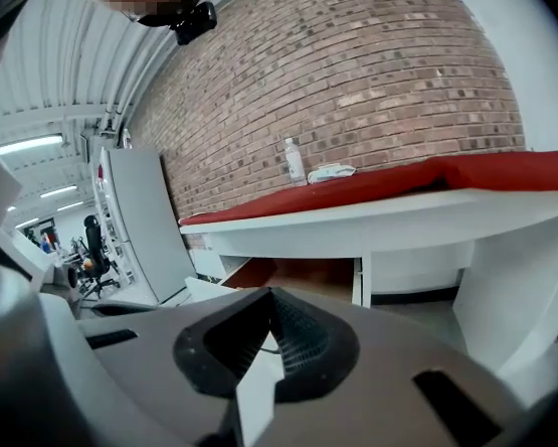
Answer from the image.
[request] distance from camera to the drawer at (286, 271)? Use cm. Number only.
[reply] 51
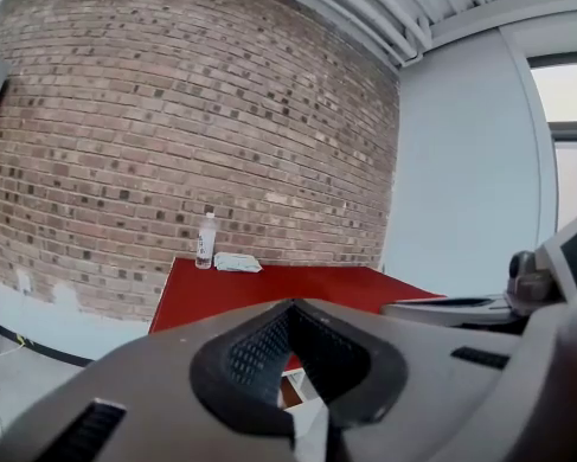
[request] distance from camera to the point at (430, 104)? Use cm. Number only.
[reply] 100
